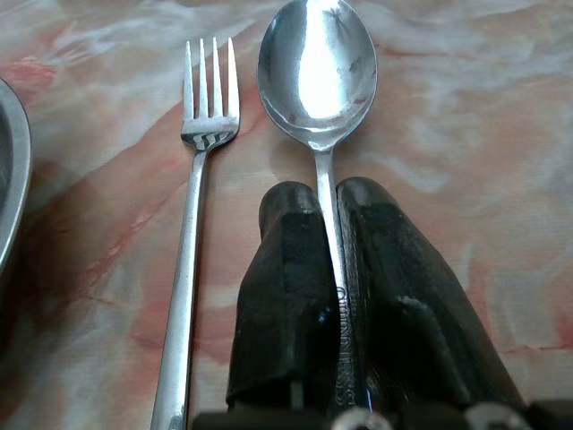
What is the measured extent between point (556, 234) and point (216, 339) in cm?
10.5

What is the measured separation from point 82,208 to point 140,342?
6.0 centimetres

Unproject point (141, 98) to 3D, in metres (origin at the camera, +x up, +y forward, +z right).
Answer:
(0.054, 0.168, -0.067)

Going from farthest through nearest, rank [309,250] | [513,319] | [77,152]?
1. [77,152]
2. [513,319]
3. [309,250]

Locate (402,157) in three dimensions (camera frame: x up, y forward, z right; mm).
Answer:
(21, 131, 43)

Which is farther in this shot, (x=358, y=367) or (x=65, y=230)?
(x=65, y=230)

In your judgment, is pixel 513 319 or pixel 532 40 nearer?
pixel 513 319

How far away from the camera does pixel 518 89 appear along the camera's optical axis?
0.145m

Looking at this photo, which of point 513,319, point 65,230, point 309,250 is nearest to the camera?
point 309,250

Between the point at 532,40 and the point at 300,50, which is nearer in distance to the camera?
the point at 300,50

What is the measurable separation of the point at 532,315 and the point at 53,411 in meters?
0.128

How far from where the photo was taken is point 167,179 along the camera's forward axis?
0.136 metres

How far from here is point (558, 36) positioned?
0.530 feet

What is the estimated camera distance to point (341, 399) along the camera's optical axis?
0.235ft

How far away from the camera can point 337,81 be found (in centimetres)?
13.2

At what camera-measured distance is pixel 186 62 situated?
180 mm

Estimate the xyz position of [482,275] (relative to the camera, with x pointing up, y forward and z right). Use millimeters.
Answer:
(-18, 103, 57)

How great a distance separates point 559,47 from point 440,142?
0.082m

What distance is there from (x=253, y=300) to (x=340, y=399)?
2.9 centimetres

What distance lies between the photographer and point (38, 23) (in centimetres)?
21.8

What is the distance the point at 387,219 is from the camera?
0.078m

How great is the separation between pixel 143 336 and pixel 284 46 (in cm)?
10.9

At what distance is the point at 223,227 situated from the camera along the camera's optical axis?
12.1 cm
